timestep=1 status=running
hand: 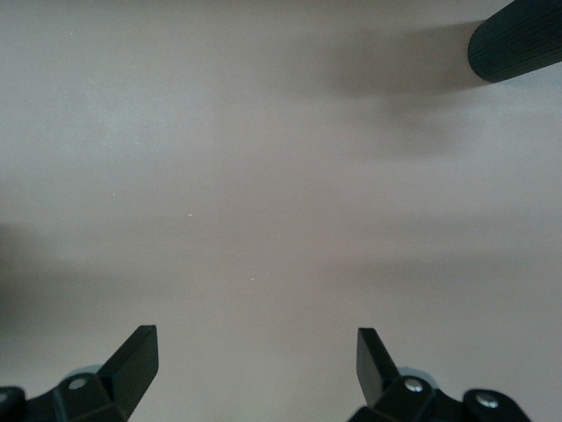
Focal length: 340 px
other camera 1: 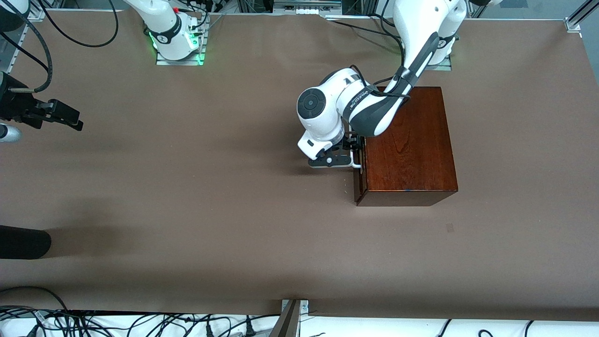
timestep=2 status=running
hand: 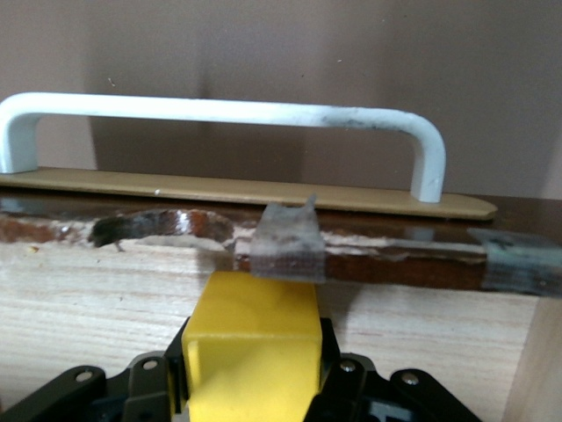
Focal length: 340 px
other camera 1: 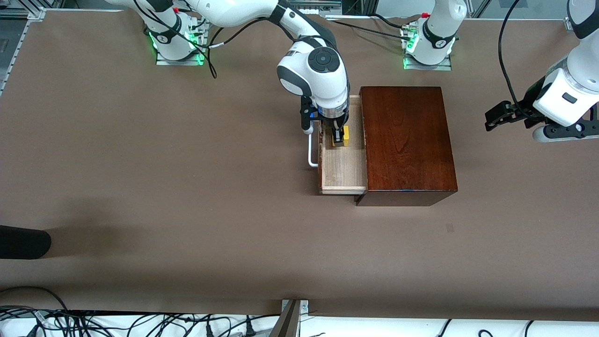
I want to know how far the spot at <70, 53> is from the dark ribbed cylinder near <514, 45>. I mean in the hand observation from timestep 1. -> 627 mm.
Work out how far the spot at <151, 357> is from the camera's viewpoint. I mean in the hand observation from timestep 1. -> 145 mm.
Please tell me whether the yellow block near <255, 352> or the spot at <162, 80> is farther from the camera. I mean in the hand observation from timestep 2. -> The spot at <162, 80>.
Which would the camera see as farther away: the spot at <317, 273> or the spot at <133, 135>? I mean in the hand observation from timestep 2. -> The spot at <133, 135>.
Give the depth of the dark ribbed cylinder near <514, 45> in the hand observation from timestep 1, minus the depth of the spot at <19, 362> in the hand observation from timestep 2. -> 204 mm.
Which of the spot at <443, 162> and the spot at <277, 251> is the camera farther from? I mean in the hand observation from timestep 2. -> The spot at <443, 162>.
